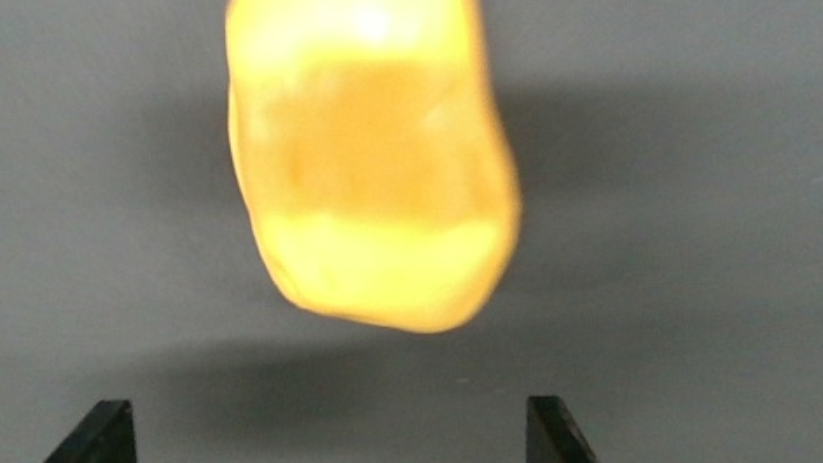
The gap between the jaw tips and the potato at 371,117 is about 8.3 centimetres.
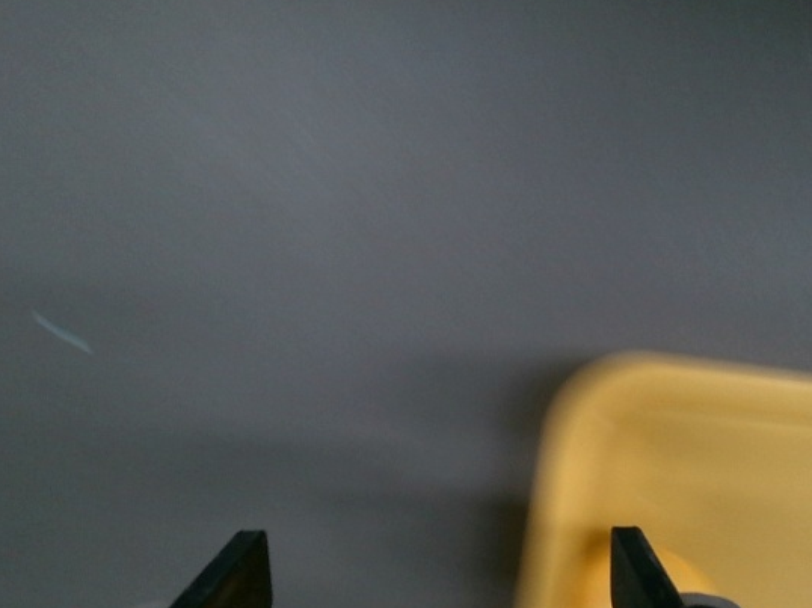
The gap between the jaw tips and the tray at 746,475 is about 16.0 centimetres.
